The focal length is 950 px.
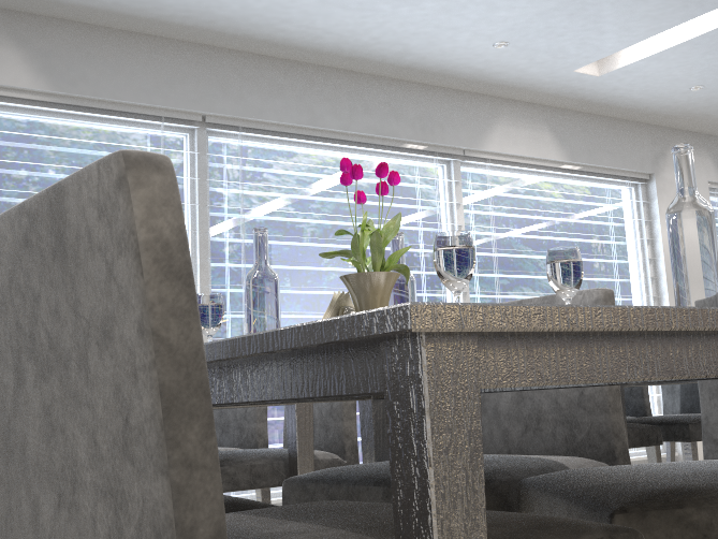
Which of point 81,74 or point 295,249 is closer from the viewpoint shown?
point 81,74

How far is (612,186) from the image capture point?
690 centimetres

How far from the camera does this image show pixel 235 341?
847 mm

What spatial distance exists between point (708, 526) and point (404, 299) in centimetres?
59

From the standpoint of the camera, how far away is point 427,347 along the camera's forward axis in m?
0.66

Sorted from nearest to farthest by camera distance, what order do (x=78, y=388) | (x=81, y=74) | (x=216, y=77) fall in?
(x=78, y=388) → (x=81, y=74) → (x=216, y=77)

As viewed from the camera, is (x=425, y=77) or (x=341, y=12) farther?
(x=425, y=77)

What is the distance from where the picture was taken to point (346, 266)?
553 cm

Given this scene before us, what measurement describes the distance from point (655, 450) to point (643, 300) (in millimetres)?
3947

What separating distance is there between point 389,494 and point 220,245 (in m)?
3.71

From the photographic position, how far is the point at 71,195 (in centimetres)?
74

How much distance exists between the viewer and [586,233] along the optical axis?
667cm

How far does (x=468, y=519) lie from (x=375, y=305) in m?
0.67

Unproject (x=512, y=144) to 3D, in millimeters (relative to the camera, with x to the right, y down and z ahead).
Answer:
(1009, -822, 6176)

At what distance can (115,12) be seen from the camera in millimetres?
4590

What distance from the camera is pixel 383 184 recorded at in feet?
4.46

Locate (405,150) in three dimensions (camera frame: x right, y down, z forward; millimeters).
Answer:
(284, -729, 5795)

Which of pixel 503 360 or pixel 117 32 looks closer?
pixel 503 360

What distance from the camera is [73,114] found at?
4731mm

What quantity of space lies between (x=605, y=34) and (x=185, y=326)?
16.1 ft

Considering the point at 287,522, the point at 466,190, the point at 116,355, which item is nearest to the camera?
the point at 116,355

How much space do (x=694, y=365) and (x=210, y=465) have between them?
0.44 meters

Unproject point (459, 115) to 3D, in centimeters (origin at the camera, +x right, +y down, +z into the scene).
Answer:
(64, -98, 596)
